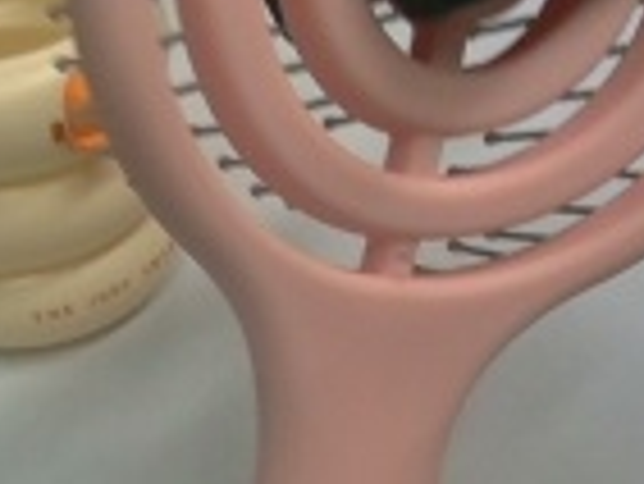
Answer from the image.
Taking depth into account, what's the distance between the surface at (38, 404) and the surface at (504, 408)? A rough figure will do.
14 cm or so.

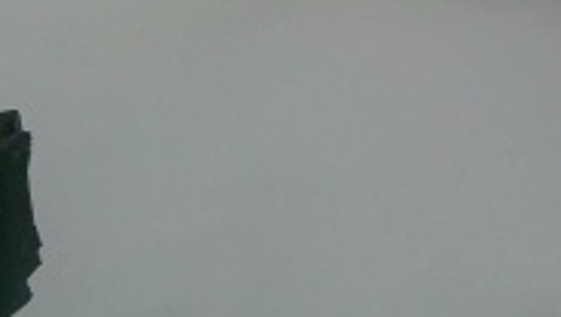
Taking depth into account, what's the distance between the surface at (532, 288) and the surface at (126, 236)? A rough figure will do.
12 cm or so.

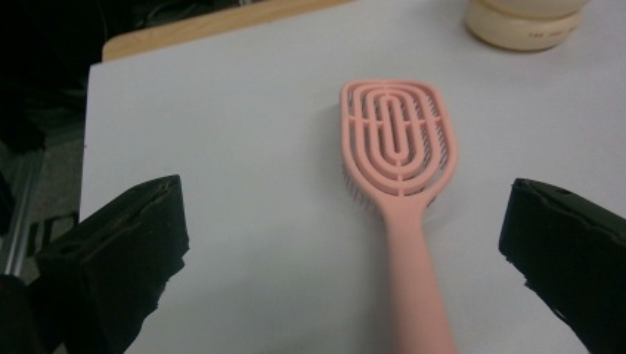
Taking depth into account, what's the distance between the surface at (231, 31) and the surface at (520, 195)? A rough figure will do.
36 cm or so.

